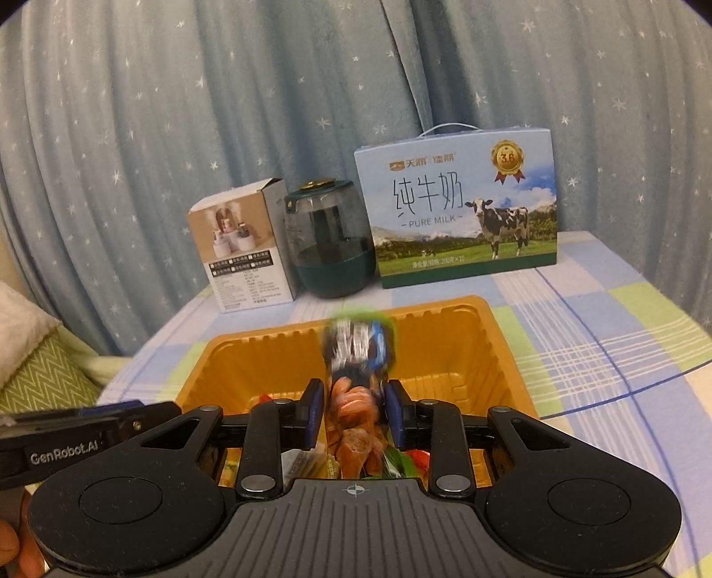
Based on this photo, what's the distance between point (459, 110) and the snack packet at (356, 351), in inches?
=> Roughly 22.8 inches in a straight line.
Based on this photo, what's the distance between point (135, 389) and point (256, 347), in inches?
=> Roughly 9.5 inches in a straight line.
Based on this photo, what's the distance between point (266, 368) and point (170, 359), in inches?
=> Roughly 8.8 inches in a straight line.
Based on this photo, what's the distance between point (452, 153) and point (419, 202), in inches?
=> Roughly 3.2 inches in a straight line.
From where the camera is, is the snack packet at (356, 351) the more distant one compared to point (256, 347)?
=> No.
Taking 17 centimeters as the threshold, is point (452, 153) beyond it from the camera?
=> Yes.
